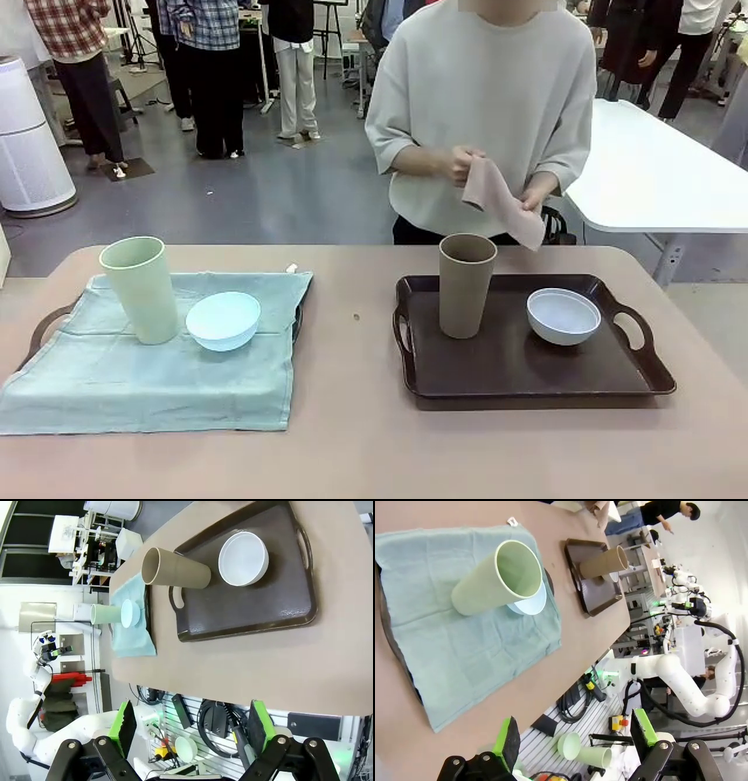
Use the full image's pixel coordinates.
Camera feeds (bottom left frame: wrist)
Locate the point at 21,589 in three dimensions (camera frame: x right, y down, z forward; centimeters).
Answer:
(-274.9, -98.9, 280.1)

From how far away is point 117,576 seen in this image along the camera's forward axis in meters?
1.124

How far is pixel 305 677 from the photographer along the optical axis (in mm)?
365

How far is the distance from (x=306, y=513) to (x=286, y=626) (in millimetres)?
239

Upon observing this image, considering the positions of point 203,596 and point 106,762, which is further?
point 203,596

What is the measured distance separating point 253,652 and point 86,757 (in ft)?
1.462

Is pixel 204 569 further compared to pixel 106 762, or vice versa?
pixel 204 569

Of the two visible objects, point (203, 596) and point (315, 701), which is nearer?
point (315, 701)

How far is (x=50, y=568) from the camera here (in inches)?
119.50

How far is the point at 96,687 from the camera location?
350.8 centimetres

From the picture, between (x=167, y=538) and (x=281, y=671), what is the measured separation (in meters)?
0.648

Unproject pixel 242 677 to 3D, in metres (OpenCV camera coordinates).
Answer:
(0.151, 0.073, 0.508)

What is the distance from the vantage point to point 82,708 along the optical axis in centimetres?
335.3

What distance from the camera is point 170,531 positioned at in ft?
2.392

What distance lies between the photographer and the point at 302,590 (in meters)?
0.350

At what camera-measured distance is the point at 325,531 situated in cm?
28.6

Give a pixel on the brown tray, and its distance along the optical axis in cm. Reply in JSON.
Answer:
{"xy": [261, 612], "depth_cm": 44.0}

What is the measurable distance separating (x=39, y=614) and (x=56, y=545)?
141.6 cm
